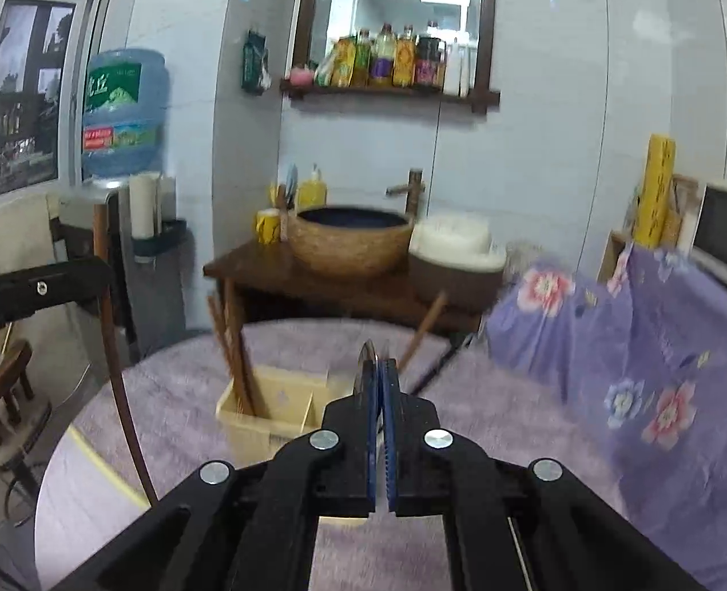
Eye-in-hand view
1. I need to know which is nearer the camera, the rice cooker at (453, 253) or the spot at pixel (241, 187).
the rice cooker at (453, 253)
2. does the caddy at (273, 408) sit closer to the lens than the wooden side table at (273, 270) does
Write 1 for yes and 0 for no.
1
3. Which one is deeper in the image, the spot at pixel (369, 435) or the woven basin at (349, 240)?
the woven basin at (349, 240)
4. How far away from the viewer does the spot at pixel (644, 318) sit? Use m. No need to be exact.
0.74m
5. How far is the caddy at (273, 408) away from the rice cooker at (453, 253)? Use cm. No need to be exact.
54cm
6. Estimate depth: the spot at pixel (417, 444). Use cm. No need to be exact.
8cm
